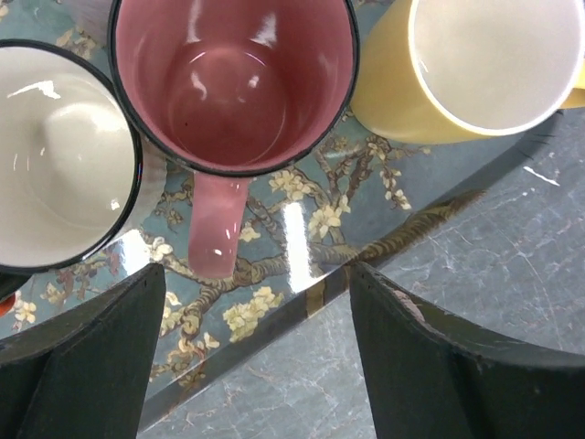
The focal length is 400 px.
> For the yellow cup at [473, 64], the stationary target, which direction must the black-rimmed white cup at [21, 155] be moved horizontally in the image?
right
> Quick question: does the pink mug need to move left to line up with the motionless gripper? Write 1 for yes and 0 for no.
0
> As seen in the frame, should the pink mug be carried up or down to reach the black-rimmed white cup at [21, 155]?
down
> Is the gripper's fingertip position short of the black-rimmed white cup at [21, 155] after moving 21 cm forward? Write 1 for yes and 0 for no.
0
